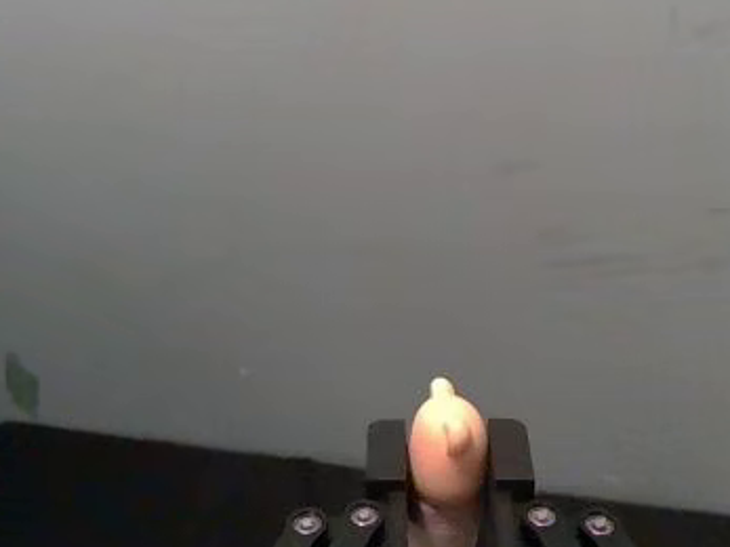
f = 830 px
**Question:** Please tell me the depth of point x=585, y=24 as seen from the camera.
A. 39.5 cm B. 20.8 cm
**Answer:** A

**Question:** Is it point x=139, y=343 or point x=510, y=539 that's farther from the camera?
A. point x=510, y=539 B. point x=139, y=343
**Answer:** B

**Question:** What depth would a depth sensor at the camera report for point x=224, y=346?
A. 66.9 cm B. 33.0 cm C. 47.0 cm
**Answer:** A

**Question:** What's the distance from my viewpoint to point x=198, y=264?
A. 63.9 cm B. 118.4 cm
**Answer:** A

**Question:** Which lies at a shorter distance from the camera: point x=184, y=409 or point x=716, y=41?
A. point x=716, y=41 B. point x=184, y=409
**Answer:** A

